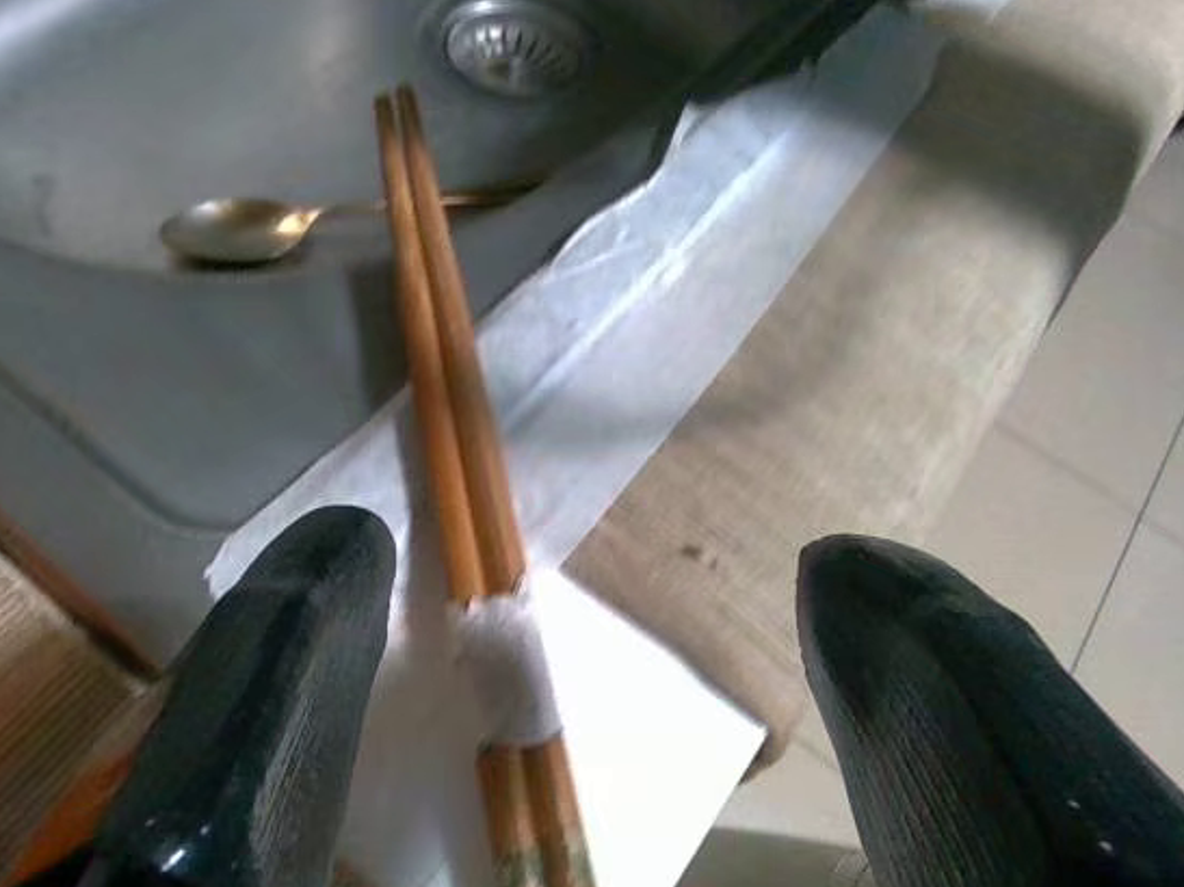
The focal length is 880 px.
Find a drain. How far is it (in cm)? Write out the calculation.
Location: (516, 46)
Opposite edges: (444, 45), (592, 45)
Size in pixels = 592 - 444 = 148 px
Physical size ≈ 8.8 cm
Distance = focal length × physical size / size in pixels = 880 × 8.8 / 148 = 52.3 cm
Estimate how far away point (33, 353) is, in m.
0.170
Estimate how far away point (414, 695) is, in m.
0.148
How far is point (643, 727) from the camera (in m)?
0.152
